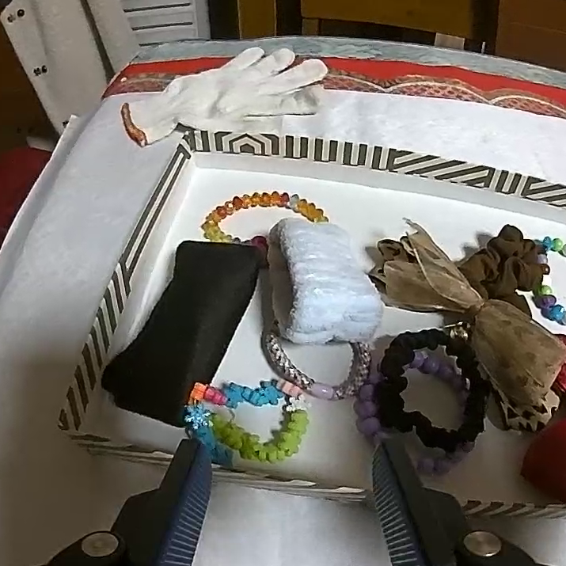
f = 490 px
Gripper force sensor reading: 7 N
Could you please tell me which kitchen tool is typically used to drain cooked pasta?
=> A colander
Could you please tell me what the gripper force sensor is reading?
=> The gripper force sensor is reading 7 N.
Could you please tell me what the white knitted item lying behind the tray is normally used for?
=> Protecting the hands
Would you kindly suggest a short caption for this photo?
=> Colorful bracelets and hair accessories in a tray
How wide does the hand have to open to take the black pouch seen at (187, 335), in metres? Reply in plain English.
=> 0.046 meters or so.
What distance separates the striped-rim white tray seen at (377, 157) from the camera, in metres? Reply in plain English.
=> 0.319 meters.
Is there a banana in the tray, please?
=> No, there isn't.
